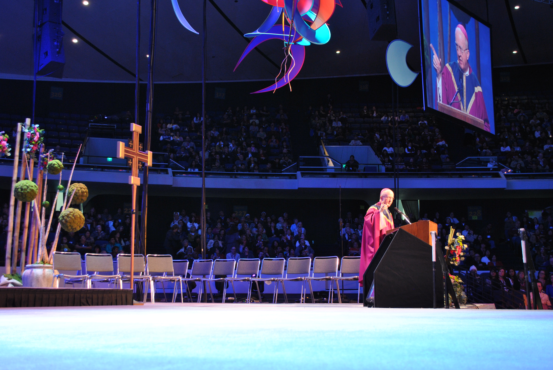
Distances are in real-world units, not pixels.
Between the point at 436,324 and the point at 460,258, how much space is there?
479cm

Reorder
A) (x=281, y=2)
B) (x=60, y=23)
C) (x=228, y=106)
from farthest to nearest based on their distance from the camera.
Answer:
(x=228, y=106), (x=60, y=23), (x=281, y=2)

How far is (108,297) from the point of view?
16.8ft

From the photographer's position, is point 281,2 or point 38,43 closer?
point 281,2

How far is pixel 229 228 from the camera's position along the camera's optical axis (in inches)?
547

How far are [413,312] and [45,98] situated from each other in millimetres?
18769

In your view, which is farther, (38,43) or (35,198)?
(38,43)

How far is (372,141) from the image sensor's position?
17484mm

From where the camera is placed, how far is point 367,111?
64.1 ft

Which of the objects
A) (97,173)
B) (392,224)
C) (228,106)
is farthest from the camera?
(228,106)

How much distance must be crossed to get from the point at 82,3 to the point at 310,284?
1186 cm

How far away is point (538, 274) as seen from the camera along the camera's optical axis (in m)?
10.1

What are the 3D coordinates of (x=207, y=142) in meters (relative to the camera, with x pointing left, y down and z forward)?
(2.43, -1.49, 17.19)

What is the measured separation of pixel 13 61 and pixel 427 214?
16308 mm

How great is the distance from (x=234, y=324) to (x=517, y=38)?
19.4 metres

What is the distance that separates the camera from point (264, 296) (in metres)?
10.6

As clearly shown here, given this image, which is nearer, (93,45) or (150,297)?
(150,297)

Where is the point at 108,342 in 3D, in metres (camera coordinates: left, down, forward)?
(0.42, 0.40, 1.23)

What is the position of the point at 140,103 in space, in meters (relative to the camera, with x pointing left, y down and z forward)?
(6.00, -3.61, 21.50)

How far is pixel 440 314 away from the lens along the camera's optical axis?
3141 millimetres

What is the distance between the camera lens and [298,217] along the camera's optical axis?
18578 mm

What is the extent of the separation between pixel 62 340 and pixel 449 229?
14.5 metres

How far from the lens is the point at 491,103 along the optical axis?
1057 cm
